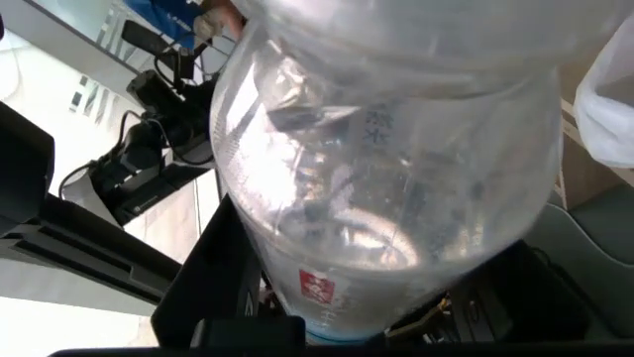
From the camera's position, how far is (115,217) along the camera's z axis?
63.1cm

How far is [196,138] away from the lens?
0.57 meters

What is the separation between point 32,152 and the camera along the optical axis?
204 millimetres

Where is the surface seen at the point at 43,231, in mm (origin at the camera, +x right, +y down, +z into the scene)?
(-203, 42, 238)

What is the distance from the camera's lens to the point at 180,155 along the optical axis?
1.902 feet

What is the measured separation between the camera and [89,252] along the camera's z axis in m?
0.27

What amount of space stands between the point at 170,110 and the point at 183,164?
10.3cm

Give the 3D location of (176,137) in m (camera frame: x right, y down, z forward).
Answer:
(-0.241, -0.067, 0.561)

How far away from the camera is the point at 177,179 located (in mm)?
622

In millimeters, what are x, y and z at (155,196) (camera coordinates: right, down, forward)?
(-314, 41, 630)

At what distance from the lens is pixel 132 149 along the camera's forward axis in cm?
56.4

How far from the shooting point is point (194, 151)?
58.1cm

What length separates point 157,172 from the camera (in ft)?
1.99
